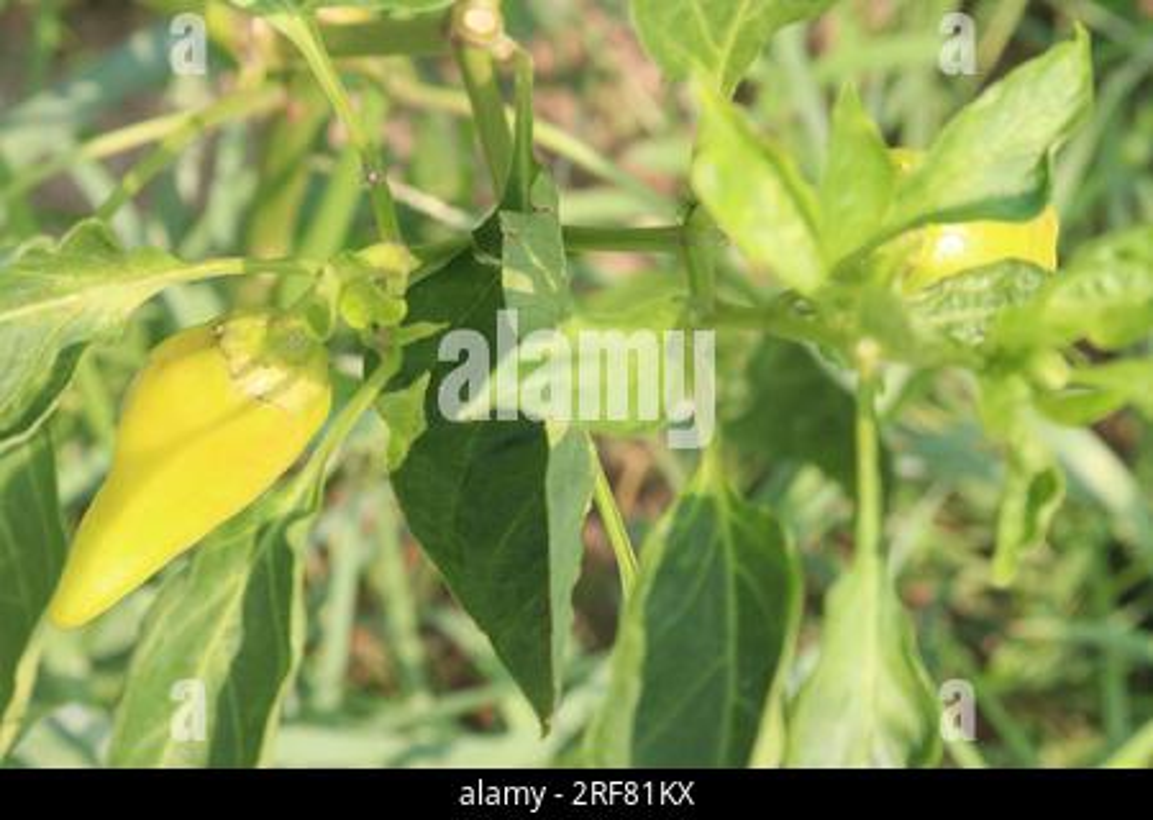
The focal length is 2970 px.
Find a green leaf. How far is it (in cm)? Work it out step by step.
Pixel: (493, 490)
Endpoints: (447, 265), (544, 716)
Apparent size = sqrt((544 - 447)^2 + (716 - 265)^2) = 461 px
True size: about 10.2 cm
Distance from the camera = focal length * true size / apparent size = 2970 * 10.2 / 461 = 65.7 cm
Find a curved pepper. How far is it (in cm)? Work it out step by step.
Pixel: (193, 452)
Endpoints: (55, 621), (298, 321)
Apparent size = sqrt((298 - 55)^2 + (621 - 321)^2) = 386 px
True size: about 8.5 cm
Distance from the camera = focal length * true size / apparent size = 2970 * 8.5 / 386 = 65.4 cm
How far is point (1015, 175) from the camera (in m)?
0.600
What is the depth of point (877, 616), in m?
0.602
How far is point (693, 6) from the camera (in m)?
0.657
